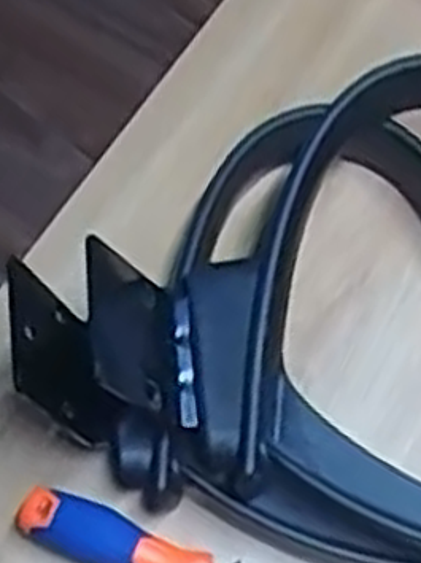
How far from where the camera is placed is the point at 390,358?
670 millimetres

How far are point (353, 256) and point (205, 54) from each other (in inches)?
6.85

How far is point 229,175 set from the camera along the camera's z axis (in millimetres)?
674

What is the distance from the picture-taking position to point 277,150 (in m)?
0.671

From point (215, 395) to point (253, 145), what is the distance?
16.9 centimetres

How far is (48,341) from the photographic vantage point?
2.015 feet

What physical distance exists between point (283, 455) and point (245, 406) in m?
0.034

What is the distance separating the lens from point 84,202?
777mm

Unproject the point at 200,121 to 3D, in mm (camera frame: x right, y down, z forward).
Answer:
(-6, -105, 751)

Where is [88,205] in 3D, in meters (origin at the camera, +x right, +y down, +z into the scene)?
(-0.084, -0.051, 0.776)

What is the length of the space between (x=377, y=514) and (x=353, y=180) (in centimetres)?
24.7

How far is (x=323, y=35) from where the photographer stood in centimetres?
70.4

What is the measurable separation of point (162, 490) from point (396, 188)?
250mm

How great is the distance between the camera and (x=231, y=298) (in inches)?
23.74

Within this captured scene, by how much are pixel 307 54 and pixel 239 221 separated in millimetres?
112

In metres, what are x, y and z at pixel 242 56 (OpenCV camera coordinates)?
(0.021, -0.145, 0.736)

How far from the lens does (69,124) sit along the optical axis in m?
1.675

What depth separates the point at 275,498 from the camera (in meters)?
0.585
